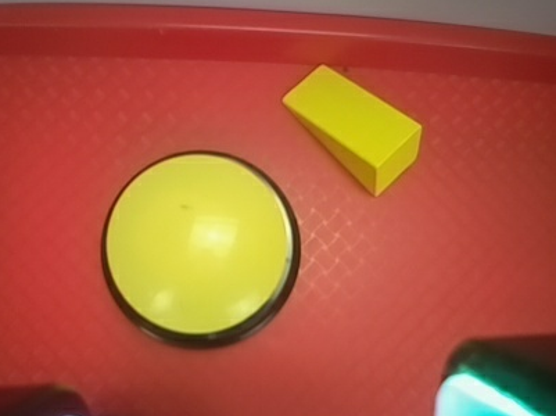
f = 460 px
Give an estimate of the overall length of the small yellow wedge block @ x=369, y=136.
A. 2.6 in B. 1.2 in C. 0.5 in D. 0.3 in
A

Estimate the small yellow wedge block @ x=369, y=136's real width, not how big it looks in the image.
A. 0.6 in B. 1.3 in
B

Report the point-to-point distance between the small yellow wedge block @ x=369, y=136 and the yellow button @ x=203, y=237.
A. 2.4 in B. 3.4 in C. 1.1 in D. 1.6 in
B

